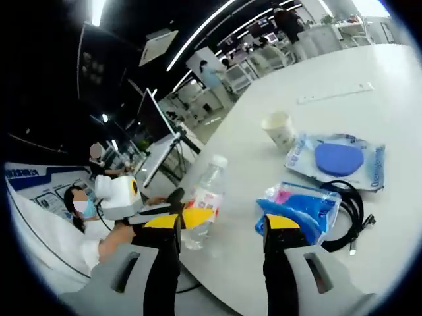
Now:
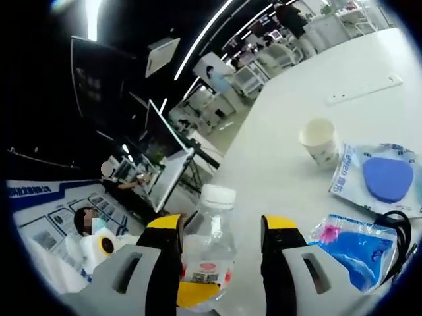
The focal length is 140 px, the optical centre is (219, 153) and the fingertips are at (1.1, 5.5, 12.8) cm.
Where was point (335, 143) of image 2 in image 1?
[290, 129]
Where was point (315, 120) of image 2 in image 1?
[277, 111]
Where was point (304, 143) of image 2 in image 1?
[264, 128]
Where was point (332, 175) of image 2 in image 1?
[287, 154]
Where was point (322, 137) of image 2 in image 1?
[279, 125]
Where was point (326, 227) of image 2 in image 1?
[279, 191]
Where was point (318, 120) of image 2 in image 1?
[279, 112]
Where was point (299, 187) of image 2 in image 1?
[262, 165]
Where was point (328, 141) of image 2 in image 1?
[281, 126]
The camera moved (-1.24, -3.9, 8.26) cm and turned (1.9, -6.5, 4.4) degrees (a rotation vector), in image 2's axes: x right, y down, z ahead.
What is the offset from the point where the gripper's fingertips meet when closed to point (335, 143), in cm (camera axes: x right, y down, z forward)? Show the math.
Match in image 1: (290, 129)
Lens distortion: too large to triangulate
Depth by eye: about 16.9 cm
Right of the camera: about 19.1 cm
Down from the camera: about -1.6 cm
From the fingertips = (right, down, depth) - fingertips = (19.1, -1.6, 16.9) - (1.1, 5.5, 12.8) = (18.0, -7.1, 4.1) cm
If I closed now, would that point be between the fingertips? no
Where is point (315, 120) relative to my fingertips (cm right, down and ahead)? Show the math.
Match in image 1: (277, 111)
Lens distortion: too large to triangulate
Depth by eye: about 20.8 cm
Right of the camera: about 17.8 cm
Down from the camera: about -6.2 cm
From the fingertips = (right, down, depth) - fingertips = (17.8, -6.2, 20.8) - (1.1, 5.5, 12.8) = (16.7, -11.7, 8.0) cm
If I closed now, would that point be between the fingertips? no
